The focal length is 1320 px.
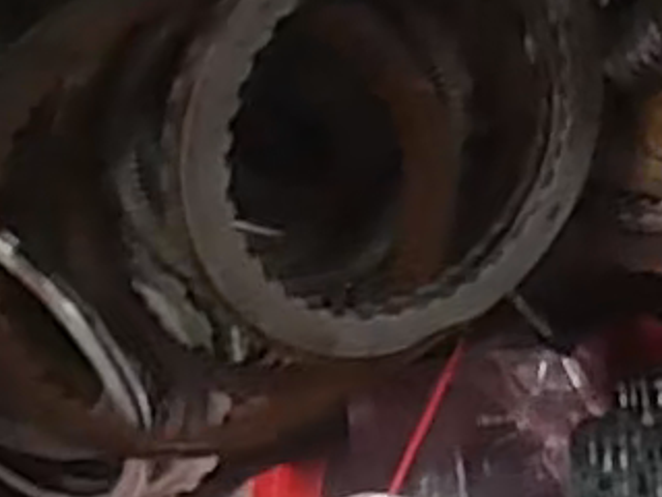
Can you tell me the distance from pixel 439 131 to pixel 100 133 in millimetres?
129

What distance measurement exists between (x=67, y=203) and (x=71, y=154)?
21 mm

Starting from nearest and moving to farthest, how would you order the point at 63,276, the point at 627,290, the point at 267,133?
1. the point at 63,276
2. the point at 267,133
3. the point at 627,290

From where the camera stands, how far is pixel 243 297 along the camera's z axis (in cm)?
46.8

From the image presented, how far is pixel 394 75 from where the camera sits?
503mm

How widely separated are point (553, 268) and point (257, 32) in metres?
0.385

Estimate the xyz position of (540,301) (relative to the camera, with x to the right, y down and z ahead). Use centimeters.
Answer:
(12.5, 3.1, 78.5)

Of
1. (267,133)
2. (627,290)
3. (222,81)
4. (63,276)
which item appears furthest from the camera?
(627,290)

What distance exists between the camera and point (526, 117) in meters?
0.526

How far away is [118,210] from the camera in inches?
19.48

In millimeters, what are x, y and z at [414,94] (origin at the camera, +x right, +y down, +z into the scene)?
(32, -59, 504)

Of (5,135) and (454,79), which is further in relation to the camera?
(454,79)

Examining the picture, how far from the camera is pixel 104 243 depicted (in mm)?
502

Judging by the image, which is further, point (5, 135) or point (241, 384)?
point (241, 384)

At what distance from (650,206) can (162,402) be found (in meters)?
0.233

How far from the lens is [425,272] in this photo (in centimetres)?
52.4

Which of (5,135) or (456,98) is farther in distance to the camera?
(456,98)

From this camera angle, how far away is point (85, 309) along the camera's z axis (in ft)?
1.614

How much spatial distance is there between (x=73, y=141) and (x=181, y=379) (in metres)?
0.118

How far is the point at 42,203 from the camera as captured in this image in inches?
19.24

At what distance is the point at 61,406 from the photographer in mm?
491

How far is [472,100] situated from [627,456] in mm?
288

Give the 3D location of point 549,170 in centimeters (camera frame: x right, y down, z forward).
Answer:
(8.7, -3.1, 52.4)
